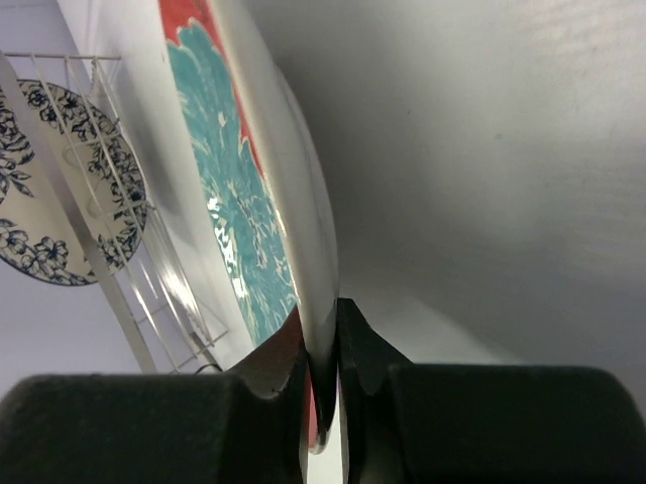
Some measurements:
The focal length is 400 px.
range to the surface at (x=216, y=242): 39.6 centimetres
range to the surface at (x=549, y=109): 8.6 centimetres
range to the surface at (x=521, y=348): 11.9 centimetres
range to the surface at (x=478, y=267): 12.1 centimetres
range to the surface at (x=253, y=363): 8.5 centimetres
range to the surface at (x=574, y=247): 9.4 centimetres
